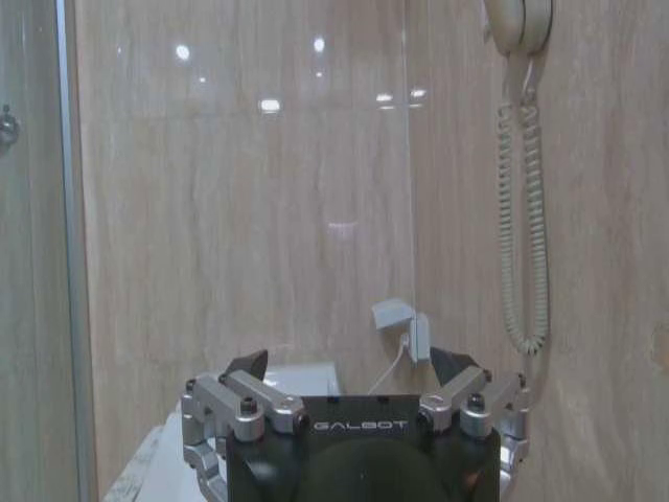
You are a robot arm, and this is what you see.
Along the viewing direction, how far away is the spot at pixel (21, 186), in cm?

90.8 centimeters

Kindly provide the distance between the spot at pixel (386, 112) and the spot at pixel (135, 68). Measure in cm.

80.6 centimeters

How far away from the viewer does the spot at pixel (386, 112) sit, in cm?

105.9 centimeters

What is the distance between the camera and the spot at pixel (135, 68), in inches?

41.9 inches

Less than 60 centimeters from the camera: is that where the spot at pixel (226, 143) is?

nope

